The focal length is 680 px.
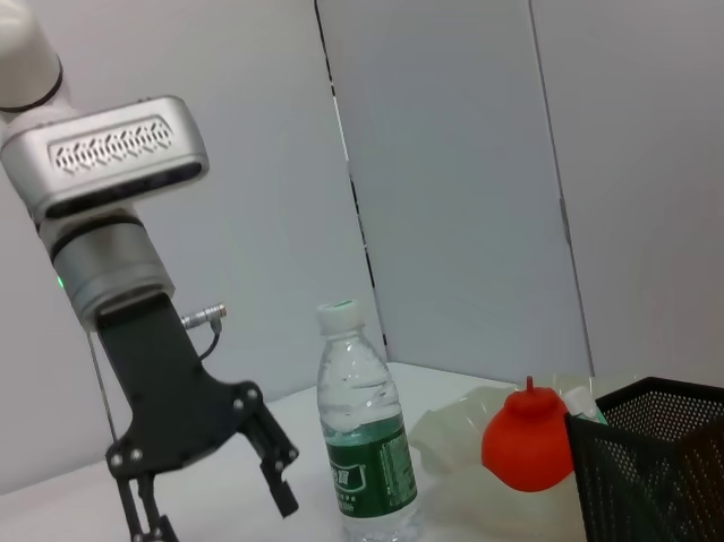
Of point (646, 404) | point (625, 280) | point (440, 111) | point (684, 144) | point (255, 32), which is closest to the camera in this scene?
point (646, 404)

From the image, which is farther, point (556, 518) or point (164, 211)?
point (164, 211)

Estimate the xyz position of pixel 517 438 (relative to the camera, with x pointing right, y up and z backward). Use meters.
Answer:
(0.120, -0.130, -0.533)

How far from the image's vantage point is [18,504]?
76.0cm

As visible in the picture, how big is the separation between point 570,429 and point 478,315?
1.546 feet

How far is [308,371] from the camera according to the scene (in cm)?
100.4

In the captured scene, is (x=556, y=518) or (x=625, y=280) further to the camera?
(x=625, y=280)

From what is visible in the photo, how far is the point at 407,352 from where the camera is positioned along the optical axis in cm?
101.8

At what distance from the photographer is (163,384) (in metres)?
0.40

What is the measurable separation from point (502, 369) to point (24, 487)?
58.6cm

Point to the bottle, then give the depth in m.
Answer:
(364, 424), 0.486 m

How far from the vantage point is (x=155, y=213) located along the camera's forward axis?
2.927ft

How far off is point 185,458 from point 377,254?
65.0 centimetres

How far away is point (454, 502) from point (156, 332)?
285 mm

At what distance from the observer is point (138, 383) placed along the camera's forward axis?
39.7cm

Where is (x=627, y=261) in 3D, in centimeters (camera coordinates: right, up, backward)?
(24.7, 0.8, -64.0)

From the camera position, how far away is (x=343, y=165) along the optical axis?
1018 mm

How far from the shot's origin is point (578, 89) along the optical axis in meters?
0.64
